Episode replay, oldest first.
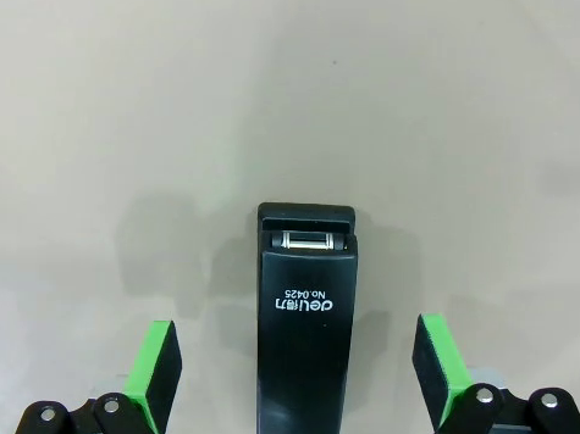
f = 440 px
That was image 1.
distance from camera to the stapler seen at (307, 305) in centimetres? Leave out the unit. 12.5
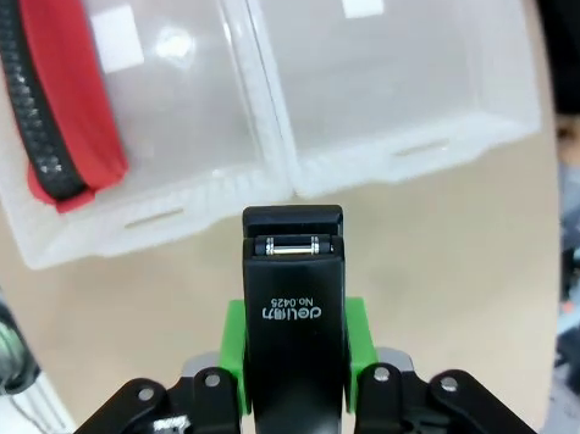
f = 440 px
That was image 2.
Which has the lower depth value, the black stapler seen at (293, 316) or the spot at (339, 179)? black stapler seen at (293, 316)
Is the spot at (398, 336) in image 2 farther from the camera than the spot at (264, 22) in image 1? Yes.
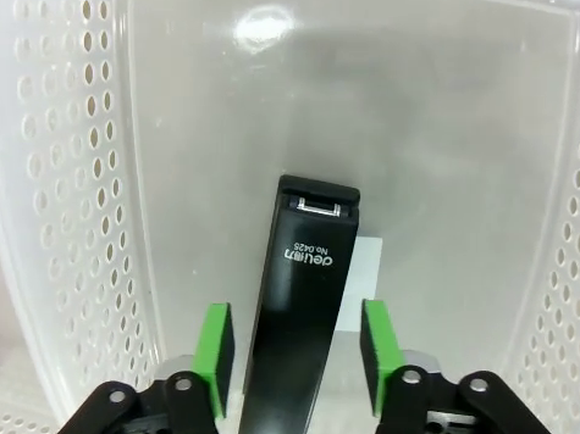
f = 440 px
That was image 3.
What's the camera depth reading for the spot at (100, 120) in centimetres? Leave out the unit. 15.7
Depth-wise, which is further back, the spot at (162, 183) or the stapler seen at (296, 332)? spot at (162, 183)
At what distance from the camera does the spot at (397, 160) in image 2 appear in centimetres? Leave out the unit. 32.3
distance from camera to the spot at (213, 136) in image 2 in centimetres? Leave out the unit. 36.3
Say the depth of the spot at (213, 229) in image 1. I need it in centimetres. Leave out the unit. 15.5
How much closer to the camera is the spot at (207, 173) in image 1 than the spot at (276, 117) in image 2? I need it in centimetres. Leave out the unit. 15.3
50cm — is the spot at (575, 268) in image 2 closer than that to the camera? No.
